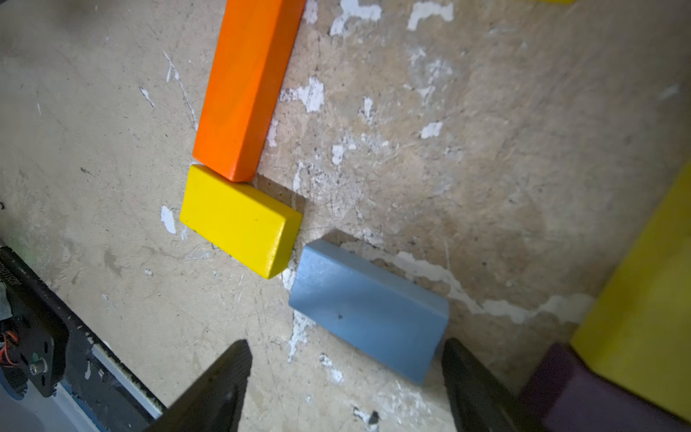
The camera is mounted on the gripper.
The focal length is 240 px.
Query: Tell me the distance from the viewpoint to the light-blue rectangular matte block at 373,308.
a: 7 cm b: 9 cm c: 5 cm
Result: b
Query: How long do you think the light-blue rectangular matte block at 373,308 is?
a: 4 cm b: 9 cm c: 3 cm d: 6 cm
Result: d
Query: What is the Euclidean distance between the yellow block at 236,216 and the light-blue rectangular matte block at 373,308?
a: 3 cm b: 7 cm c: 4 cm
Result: b
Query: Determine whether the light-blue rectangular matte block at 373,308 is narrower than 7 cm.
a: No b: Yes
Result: b
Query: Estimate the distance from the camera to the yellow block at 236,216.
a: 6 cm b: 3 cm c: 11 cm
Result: c
